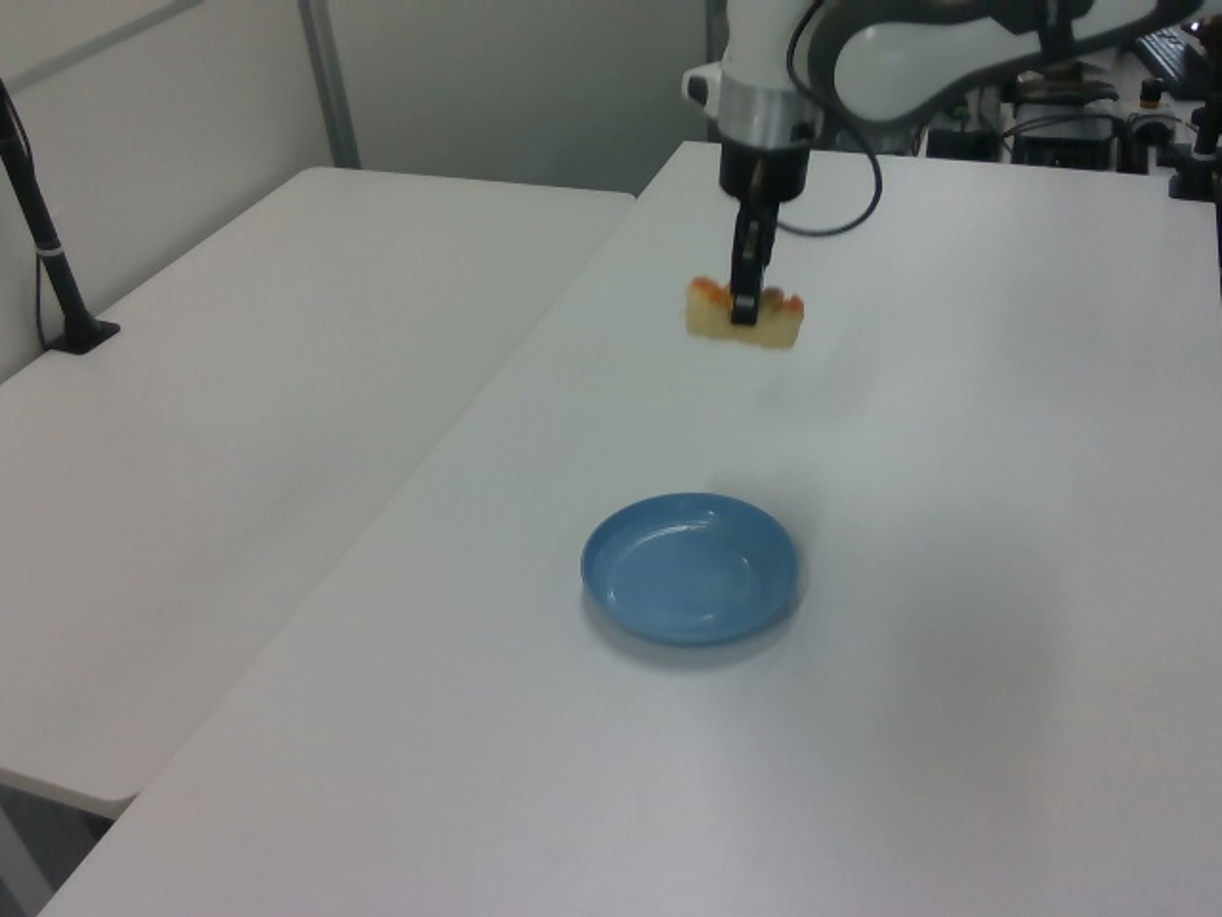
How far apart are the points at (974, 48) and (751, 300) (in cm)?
32.0
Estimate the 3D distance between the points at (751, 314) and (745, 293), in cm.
4.4
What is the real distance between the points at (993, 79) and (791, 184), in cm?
21.3
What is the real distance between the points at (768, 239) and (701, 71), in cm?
15.2
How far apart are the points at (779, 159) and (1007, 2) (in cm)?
23.1
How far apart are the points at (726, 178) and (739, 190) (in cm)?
1.7
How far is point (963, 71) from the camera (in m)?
0.787
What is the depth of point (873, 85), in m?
0.793
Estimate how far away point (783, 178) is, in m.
0.962
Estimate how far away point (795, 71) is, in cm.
89.8
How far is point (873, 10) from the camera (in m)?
0.782
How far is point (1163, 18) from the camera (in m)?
0.755
